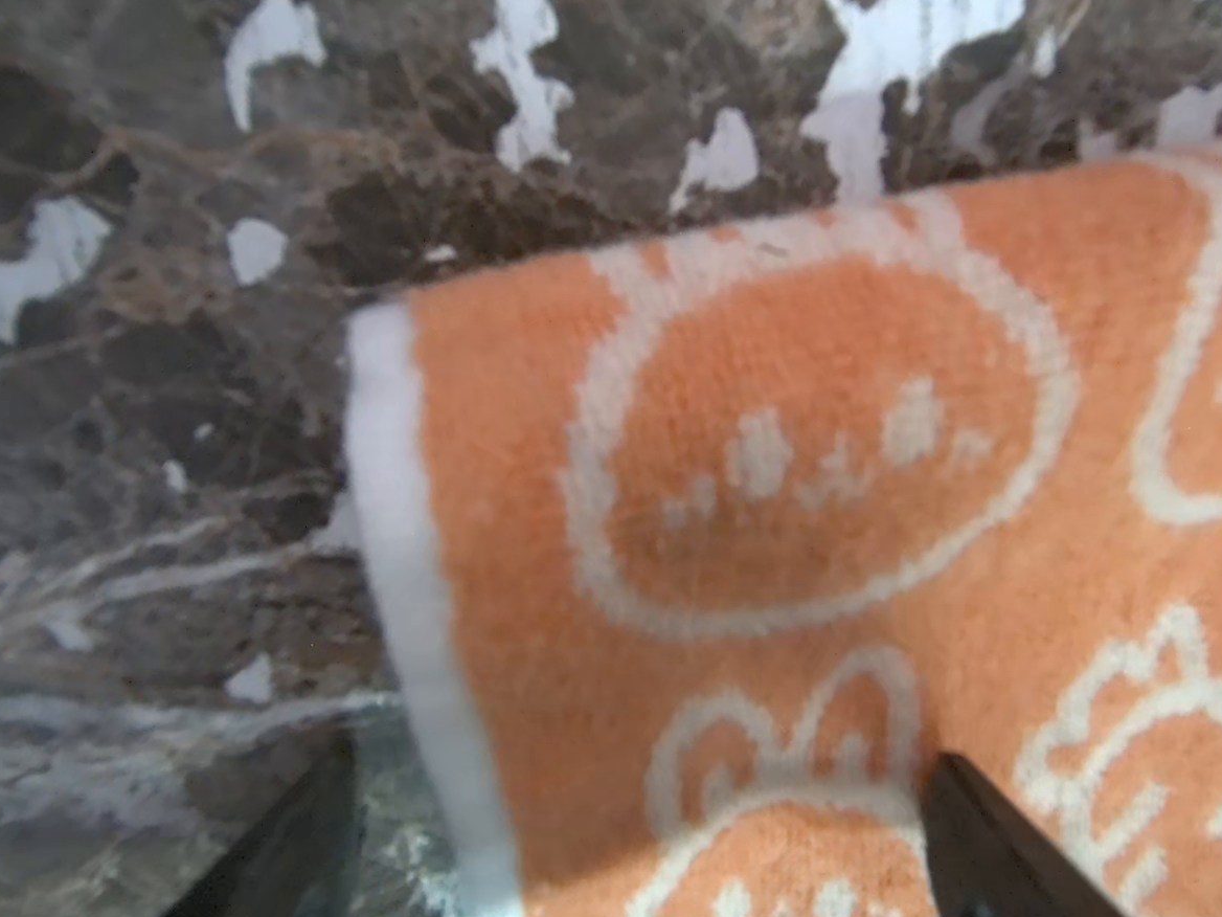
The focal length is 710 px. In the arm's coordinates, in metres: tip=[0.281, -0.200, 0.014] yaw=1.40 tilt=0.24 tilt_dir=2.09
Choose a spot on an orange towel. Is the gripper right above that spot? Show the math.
Orange towel: at (1147, 478)
Where the gripper would land: (629, 801)
Gap right in the image: about 0.059 m
Gap up in the image: about 0.044 m
Image right, in the arm's axes = (cos(yaw), sin(yaw)) = (cos(1.40), sin(1.40)) = (0.170, 0.985)
Image up, in the arm's axes = (-sin(yaw), cos(yaw)) = (-0.985, 0.170)
Move = gap right * image right + gap up * image up = 0.059 * (0.170, 0.985) + 0.044 * (-0.985, 0.170) = (-0.033, 0.066) m
Target = tip + move = (0.281, -0.200) + (-0.033, 0.066) = (0.248, -0.134) m
Distance to move = sqrt((-0.033)^2 + 0.066^2) = 0.074 m
Lined up (within 0.02 m)? 0.074 >= 0.02, so no
